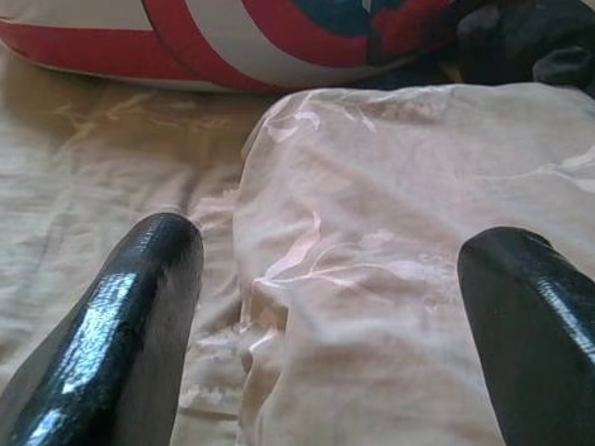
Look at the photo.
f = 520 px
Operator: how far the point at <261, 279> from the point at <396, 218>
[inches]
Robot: about 4.6 in
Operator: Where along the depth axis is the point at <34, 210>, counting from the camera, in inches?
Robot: about 20.2 in
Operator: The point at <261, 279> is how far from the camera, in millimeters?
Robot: about 376 mm
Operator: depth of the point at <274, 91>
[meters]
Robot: about 0.647 m
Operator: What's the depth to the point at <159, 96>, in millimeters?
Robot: about 657 mm
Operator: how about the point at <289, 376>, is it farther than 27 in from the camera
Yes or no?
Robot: no
